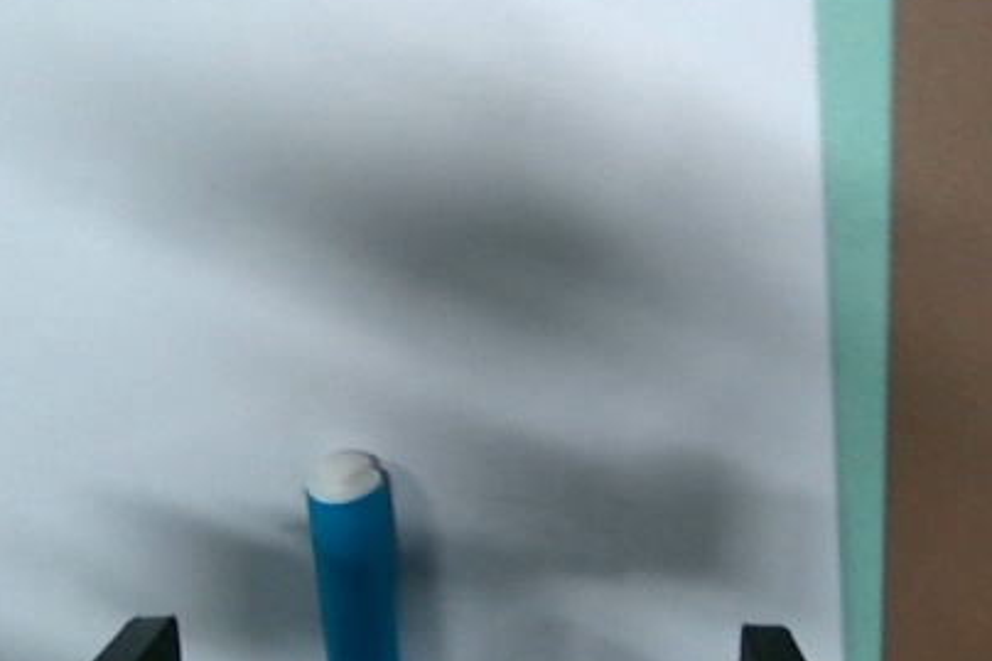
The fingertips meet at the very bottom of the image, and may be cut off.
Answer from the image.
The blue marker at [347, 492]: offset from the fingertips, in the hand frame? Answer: Left 0.026 meters, then up 0.017 meters, then forward 0.032 meters
